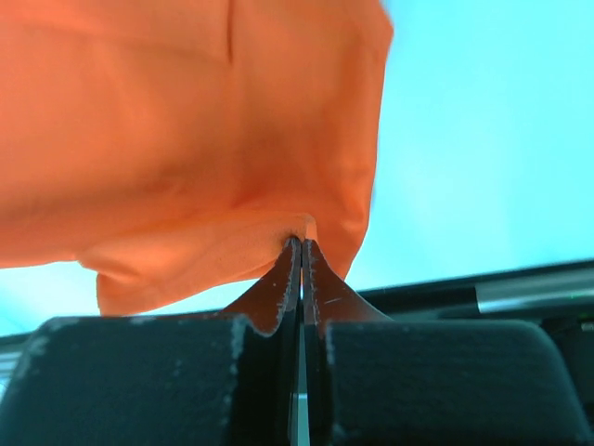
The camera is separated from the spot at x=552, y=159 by 21.5 cm.
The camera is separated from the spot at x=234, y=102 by 22.1 cm.
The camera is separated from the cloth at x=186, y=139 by 23.2 cm.
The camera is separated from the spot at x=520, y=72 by 19.5 cm.
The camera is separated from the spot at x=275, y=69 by 21.0 cm.
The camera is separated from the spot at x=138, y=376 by 3.3 cm.
